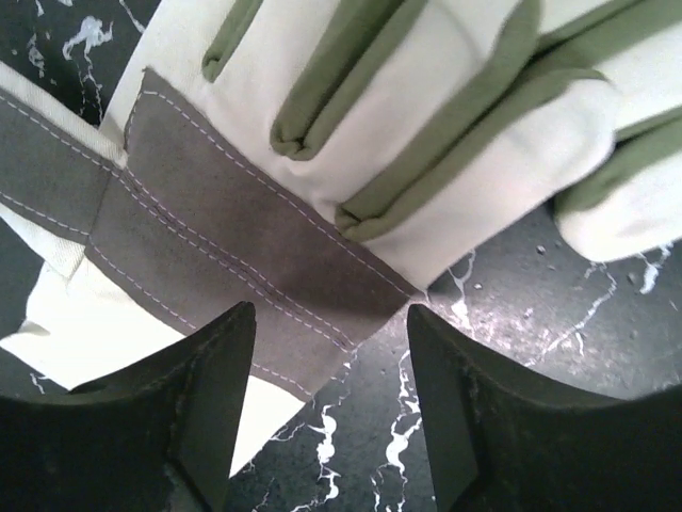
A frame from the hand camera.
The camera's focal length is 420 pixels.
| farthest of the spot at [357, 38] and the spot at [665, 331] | The spot at [665, 331] |
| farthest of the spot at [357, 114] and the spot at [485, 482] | The spot at [357, 114] |
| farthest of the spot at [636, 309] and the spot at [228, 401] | The spot at [636, 309] |
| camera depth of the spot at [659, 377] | 16.1 cm |
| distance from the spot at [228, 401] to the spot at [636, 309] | 14.8 cm |
